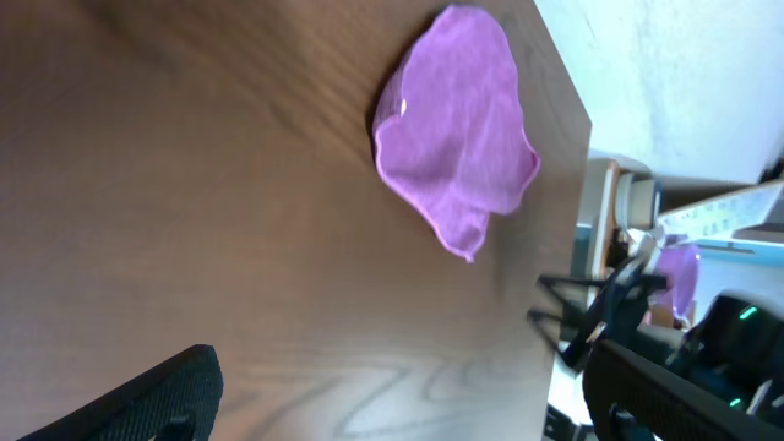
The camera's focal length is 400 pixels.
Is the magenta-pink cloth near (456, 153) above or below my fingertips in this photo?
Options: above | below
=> above
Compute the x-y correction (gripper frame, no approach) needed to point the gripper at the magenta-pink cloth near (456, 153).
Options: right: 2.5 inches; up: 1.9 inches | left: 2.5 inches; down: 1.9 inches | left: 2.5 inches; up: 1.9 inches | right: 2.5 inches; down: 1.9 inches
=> right: 2.5 inches; down: 1.9 inches
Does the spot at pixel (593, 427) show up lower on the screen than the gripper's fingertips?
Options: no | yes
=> yes
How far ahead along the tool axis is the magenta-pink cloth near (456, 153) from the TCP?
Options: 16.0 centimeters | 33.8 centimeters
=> 33.8 centimeters
